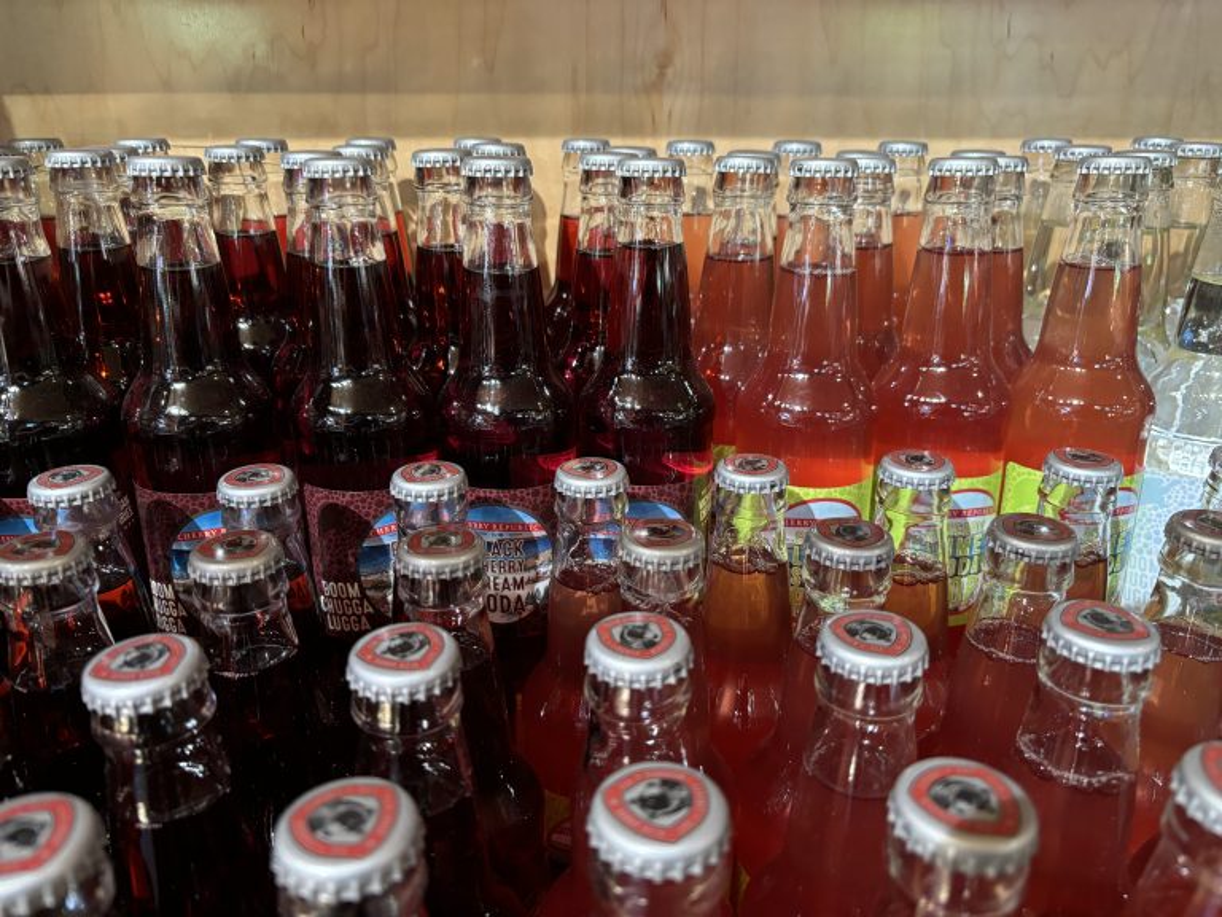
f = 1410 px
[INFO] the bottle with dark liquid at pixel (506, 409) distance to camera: 50.4 centimeters
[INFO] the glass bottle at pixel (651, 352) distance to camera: 52.1 centimeters
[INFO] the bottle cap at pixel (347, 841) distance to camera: 32.4 centimeters
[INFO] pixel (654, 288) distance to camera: 51.8 centimeters
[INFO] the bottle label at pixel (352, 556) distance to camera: 49.7 centimeters
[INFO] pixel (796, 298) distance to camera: 53.4 centimeters
